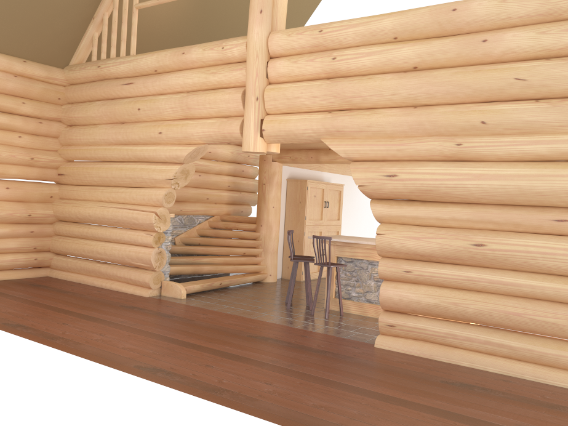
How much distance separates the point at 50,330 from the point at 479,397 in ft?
17.2

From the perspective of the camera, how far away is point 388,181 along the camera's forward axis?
718 centimetres

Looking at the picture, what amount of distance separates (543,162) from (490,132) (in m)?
0.71

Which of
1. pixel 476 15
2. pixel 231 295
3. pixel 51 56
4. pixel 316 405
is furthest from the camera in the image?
pixel 51 56

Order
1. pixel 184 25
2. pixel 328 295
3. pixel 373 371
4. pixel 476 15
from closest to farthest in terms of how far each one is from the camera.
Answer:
pixel 373 371
pixel 476 15
pixel 328 295
pixel 184 25

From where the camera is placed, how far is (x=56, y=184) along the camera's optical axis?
11694mm

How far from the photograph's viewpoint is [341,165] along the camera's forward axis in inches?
606

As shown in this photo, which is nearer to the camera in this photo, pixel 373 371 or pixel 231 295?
pixel 373 371

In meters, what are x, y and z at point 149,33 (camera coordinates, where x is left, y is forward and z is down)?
(3.04, 12.24, -4.04)

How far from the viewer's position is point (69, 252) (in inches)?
440

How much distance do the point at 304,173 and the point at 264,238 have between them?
7.56ft

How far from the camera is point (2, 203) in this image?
418 inches

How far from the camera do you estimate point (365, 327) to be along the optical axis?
27.3 ft

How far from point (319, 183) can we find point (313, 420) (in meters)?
9.08

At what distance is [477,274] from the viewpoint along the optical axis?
21.6 ft

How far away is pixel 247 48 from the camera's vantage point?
8.53 m

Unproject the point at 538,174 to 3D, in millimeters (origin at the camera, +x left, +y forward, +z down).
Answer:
(-2865, 6169, -434)

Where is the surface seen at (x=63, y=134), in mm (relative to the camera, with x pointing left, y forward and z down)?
(4621, 11395, -1646)

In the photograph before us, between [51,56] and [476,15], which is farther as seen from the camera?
[51,56]

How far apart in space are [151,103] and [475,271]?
20.8 ft

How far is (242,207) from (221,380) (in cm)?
848

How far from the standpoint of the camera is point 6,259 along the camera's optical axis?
10.7 metres

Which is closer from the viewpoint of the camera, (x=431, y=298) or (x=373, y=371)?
(x=373, y=371)
